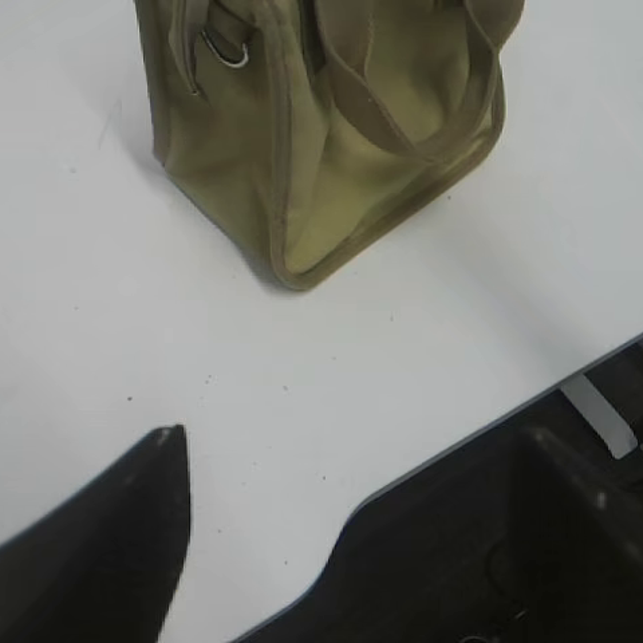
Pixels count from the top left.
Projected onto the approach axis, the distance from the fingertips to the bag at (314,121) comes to 25 cm.
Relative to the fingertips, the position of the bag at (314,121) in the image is higher.
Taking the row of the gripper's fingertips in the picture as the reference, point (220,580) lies below it.
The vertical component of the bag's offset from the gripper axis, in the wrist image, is 4 cm up.
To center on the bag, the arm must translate left.
